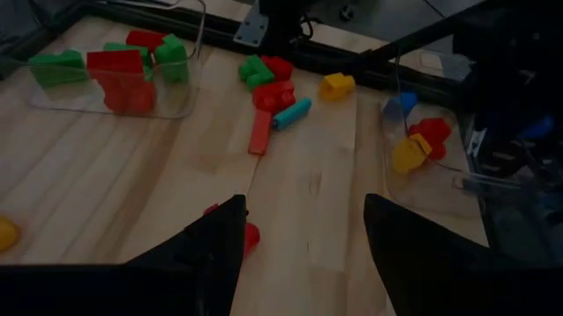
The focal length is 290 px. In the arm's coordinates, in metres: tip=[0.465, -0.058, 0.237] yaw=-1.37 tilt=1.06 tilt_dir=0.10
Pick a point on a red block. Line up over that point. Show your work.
Red block: at (262, 118)
Spot straight below the gripper: below the picture
Gap right in the picture: about -0.007 m
Gap up in the picture: about 0.270 m
Picture right, in the arm's axes = (cos(yaw), sin(yaw)) = (cos(-1.37), sin(-1.37)) = (0.199, -0.980)
Picture up, in the arm's axes = (-sin(yaw), cos(yaw)) = (0.980, 0.199)
Move = gap right * picture right + gap up * picture up = -0.007 * (0.199, -0.980) + 0.270 * (0.980, 0.199) = (0.263, 0.061) m
Target = tip + move = (0.465, -0.058) + (0.263, 0.061) = (0.728, 0.003) m
Length of the move = sqrt(0.263^2 + 0.061^2) = 0.270 m
Already lined up (within 0.02 m)? 0.270 >= 0.02, so no
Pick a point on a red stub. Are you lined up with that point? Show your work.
Red stub: at (273, 96)
Spot straight below the gripper: below the picture
Gap right in the picture: about 0.006 m
Gap up in the picture: about 0.309 m
Picture right, in the arm's axes = (cos(yaw), sin(yaw)) = (cos(-1.37), sin(-1.37)) = (0.199, -0.980)
Picture up, in the arm's axes = (-sin(yaw), cos(yaw)) = (0.980, 0.199)
Move = gap right * picture right + gap up * picture up = 0.006 * (0.199, -0.980) + 0.309 * (0.980, 0.199) = (0.304, 0.056) m
Target = tip + move = (0.465, -0.058) + (0.304, 0.056) = (0.769, -0.002) m
Length of the move = sqrt(0.304^2 + 0.056^2) = 0.309 m
Lined up (within 0.02 m)? 0.309 >= 0.02, so no
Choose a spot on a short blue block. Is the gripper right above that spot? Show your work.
Short blue block: at (294, 113)
Spot straight below the gripper: below the picture
Gap right in the picture: about 0.040 m
Gap up in the picture: about 0.284 m
Picture right, in the arm's axes = (cos(yaw), sin(yaw)) = (cos(-1.37), sin(-1.37)) = (0.199, -0.980)
Picture up, in the arm's axes = (-sin(yaw), cos(yaw)) = (0.980, 0.199)
Move = gap right * picture right + gap up * picture up = 0.040 * (0.199, -0.980) + 0.284 * (0.980, 0.199) = (0.286, 0.017) m
Target = tip + move = (0.465, -0.058) + (0.286, 0.017) = (0.751, -0.041) m
Length of the move = sqrt(0.286^2 + 0.017^2) = 0.287 m
Lined up (within 0.02 m)? 0.287 >= 0.02, so no
